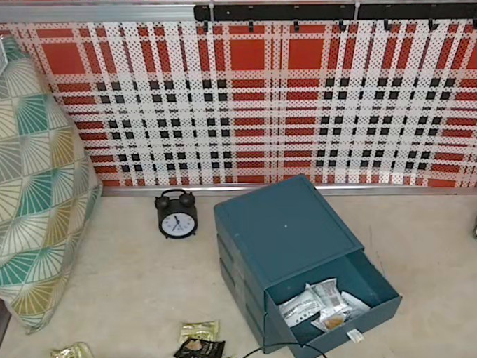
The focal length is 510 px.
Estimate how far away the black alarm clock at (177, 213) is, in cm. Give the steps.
Edges: (177, 187), (177, 239)
Physical span ≈ 11.8 cm
Span in pixels = 239 - 187 = 52 px
Distance from the camera = focal length × physical span / span in pixels = 510 × 11.8 / 52 = 115.7 cm
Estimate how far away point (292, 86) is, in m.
1.087
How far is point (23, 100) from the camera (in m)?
0.930
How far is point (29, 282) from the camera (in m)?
0.942
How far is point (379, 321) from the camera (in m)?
0.837
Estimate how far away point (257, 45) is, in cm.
99.8
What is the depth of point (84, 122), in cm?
114.8
